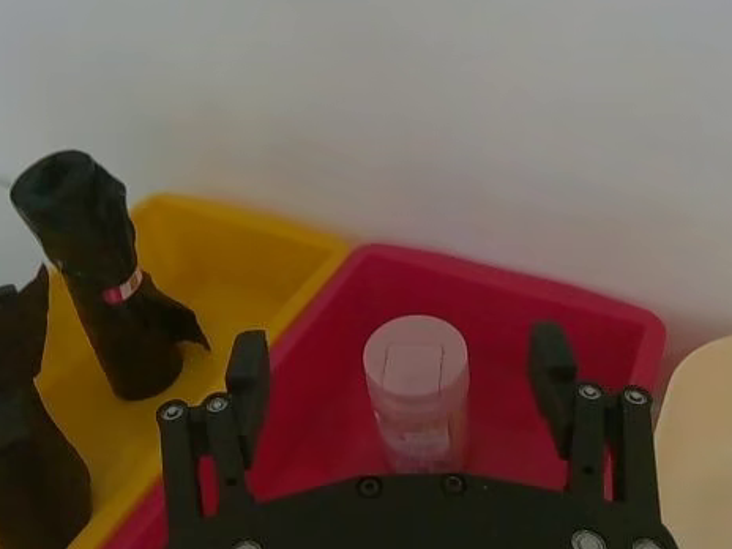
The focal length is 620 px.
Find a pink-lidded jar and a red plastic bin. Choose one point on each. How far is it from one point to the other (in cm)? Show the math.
Pink-lidded jar: at (414, 354), depth ~ 29.5 cm
Red plastic bin: at (319, 436), depth ~ 35.3 cm
Offset in the image plane ~ 7.9 cm
Depth offset = 35.3 - 29.5 = 5.8 cm
Straight-line distance = sqrt(offset in the image plane**2 + depth offset**2) = sqrt(7.9**2 + 5.8**2) = 9.8 cm
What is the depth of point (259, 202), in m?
0.45
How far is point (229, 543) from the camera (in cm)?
10.0
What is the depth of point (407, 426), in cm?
29.1
